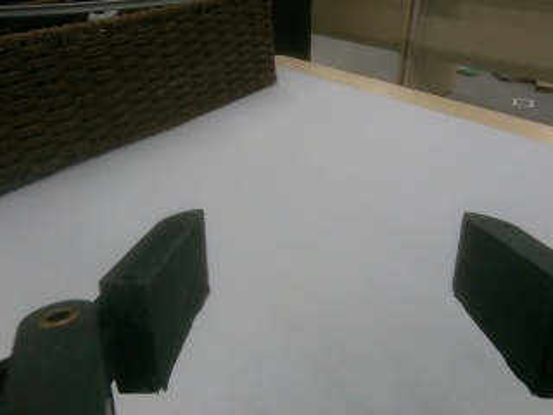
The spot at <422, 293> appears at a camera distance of 230 millimetres.
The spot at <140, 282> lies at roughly 70 millimetres from the camera.
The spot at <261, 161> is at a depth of 368 millimetres.
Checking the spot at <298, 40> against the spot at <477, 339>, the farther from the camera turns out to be the spot at <298, 40>.
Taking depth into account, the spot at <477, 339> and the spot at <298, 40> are 1425 millimetres apart.
